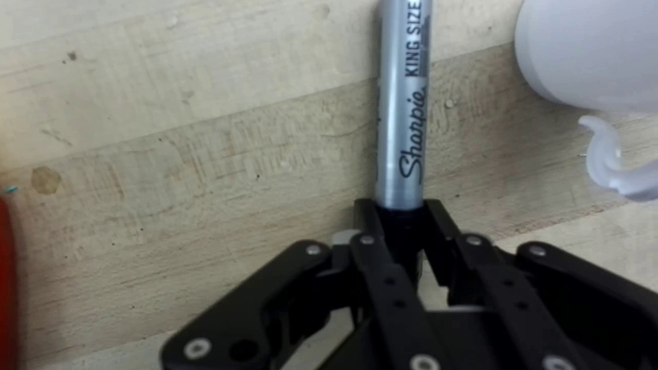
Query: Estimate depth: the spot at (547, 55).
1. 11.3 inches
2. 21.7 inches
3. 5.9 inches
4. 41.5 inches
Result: 3.
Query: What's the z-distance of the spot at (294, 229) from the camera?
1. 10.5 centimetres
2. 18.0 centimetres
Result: 2.
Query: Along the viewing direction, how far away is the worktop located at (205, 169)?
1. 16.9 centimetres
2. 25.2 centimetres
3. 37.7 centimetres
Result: 1.
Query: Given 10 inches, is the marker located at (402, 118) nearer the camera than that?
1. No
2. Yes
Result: 2.
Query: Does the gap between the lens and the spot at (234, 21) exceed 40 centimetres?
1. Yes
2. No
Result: 2.
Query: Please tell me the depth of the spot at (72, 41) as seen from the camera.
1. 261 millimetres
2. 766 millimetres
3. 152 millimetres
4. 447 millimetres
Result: 3.
